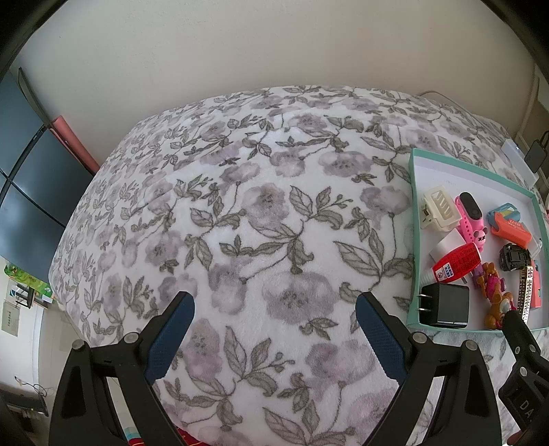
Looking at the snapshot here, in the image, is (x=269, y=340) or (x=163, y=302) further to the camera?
(x=163, y=302)

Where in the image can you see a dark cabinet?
(24, 178)

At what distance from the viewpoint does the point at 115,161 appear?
1.709 feet

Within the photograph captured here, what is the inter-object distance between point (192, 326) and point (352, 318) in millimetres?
179

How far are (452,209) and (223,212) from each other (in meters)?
0.300

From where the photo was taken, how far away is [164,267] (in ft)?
0.884

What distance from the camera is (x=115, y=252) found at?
31.3cm

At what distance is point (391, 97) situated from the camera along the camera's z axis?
0.344m

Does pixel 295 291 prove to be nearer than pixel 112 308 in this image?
Yes

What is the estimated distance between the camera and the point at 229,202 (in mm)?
295

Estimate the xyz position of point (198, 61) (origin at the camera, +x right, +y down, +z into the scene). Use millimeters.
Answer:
(-222, -518, 437)

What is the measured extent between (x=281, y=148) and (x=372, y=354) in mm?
315

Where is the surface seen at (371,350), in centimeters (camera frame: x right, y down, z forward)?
(9.6, 11.2, 16.8)

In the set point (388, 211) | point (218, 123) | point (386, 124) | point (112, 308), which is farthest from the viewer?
point (218, 123)

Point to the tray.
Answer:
(417,192)

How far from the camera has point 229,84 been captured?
0.498 m

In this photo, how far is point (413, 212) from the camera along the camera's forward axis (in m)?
0.216

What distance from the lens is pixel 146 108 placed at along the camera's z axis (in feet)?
2.038

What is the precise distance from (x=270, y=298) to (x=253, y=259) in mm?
51
